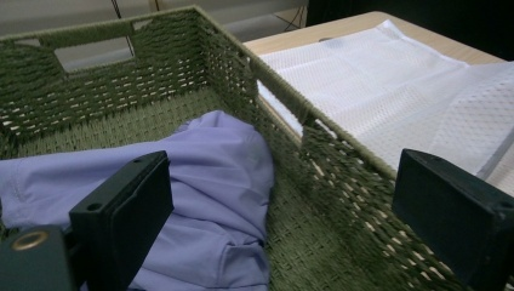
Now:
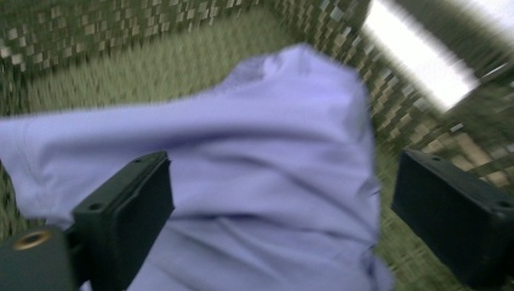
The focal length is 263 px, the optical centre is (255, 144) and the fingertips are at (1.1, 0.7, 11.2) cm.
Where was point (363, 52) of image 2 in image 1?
[259, 115]
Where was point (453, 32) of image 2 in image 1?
[285, 98]
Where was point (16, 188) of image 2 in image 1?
[4, 205]
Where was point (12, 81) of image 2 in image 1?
[8, 144]
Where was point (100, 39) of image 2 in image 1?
[81, 112]
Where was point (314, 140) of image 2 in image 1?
[215, 164]
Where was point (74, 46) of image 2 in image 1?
[61, 116]
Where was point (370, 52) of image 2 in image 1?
[263, 114]
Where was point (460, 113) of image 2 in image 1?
[305, 146]
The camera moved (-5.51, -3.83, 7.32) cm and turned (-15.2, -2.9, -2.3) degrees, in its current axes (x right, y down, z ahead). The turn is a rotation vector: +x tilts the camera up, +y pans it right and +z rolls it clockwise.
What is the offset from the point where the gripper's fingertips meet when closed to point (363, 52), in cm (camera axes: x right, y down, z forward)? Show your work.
In image 1: (259, 115)
Lens distortion: small
Corrected for the turn = (259, 115) rotated by (15.2, 2.9, 2.3) degrees = (276, 41)
Parallax in x = 276 - 363 = -87 px
Pixels from centre = 276 - 255 = 21 px
Depth = (focal length × move right - pixels from centre × move ahead) / parallax = (263 × (-5.51) - 21 × 7.32) / (-87) = (-1449.13 - 153.72) / (-87) = -1602.85 / (-87) = 18.4 cm
Right of the camera = (x - centre x) × depth / focal length = (363 - 255) × 18.4 / 263 = 7.6 cm
Down from the camera = (y - centre y) × depth / focal length = (52 - 144) × 18.4 / 263 = -6.4 cm
From the fingertips = (right, down, depth) - fingertips = (7.6, -6.4, 18.4) - (1.1, 0.7, 11.2) = (6.5, -7.1, 7.2) cm
Between the fingers? no
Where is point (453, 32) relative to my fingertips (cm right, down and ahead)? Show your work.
In image 1: (285, 98)
Lens distortion: small
Corrected for the turn = (285, 98) rotated by (15.2, 2.9, 2.3) degrees = (305, 22)
Parallax in x = 305 - 453 = -148 px
Pixels from centre = 305 - 255 = 50 px
Depth = (focal length × move right - pixels from centre × move ahead) / parallax = (263 × (-5.51) - 50 × 7.32) / (-148) = (-1449.13 - 366) / (-148) = -1815.13 / (-148) = 12.3 cm
Right of the camera ≈ 9.4 cm
Down from the camera ≈ -5.3 cm
From the fingertips = (right, down, depth) - fingertips = (9.4, -5.3, 12.3) - (1.1, 0.7, 11.2) = (8.3, -6.0, 1.1) cm
Between the fingers? no
